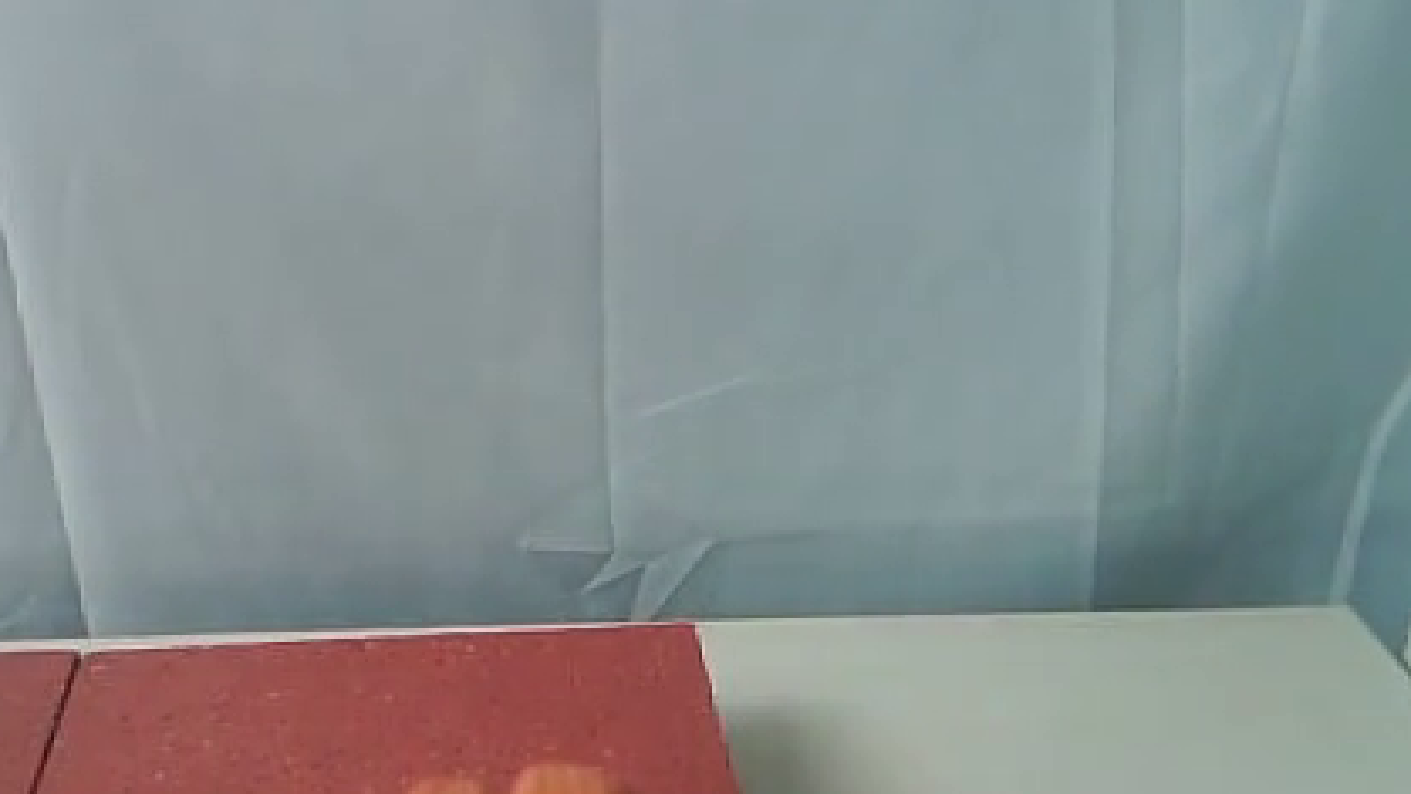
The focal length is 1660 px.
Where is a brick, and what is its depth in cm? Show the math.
Pixel: (197, 748)
Edges: (50, 758), (718, 723)
Size in the image = √((718 - 50)² + (758 - 723)²) = 669 px
Actual size ≈ 23.4 cm
Distance from the camera = focal length × actual size / size in the image = 1660 × 23.4 / 669 = 58.1 cm
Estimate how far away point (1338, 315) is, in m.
0.704
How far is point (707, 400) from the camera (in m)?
0.722
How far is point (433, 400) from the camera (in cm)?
72.3
